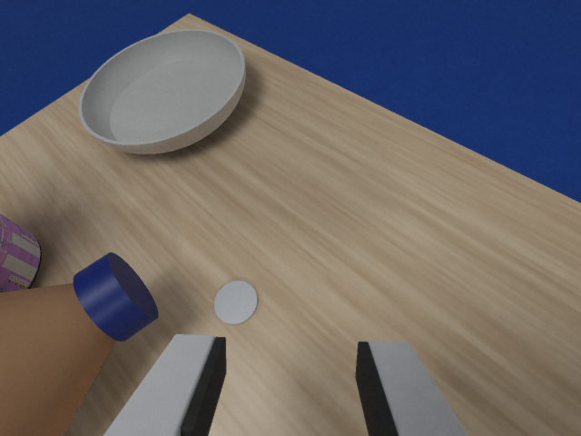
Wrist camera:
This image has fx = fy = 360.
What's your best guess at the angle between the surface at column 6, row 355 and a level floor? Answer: 38°
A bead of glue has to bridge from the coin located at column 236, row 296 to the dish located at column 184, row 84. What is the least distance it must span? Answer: 8.1 centimeters
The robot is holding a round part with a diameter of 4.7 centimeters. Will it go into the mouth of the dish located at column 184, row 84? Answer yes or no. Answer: yes
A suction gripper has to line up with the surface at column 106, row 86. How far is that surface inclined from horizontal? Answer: 62°
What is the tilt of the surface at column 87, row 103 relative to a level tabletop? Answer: 79°
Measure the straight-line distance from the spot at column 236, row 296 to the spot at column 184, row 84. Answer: 15.0 centimeters
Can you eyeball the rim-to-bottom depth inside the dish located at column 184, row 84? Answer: 1.6 centimeters
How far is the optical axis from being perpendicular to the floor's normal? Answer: 57°
